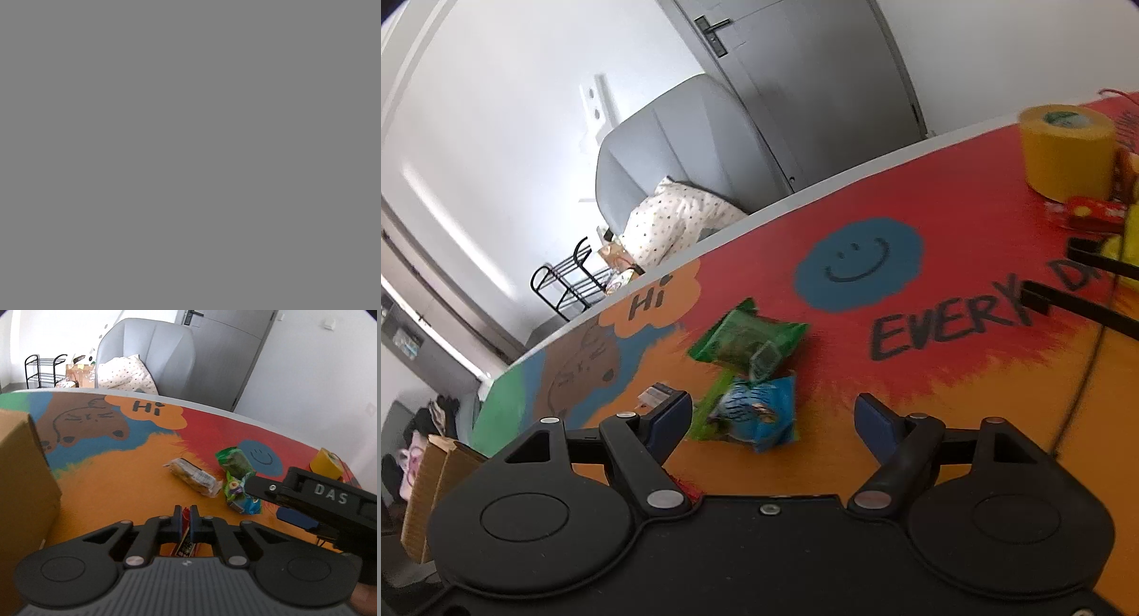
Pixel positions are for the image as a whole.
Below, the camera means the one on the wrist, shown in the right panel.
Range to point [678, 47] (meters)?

Roughly 1.268 m

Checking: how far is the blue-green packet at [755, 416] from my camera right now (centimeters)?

Roughly 16.7 cm

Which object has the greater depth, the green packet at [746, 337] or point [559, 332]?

Point [559, 332]

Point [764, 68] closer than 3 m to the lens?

Yes

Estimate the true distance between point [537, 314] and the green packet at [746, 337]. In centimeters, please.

Roughly 290.9 cm

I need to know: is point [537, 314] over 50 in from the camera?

Yes

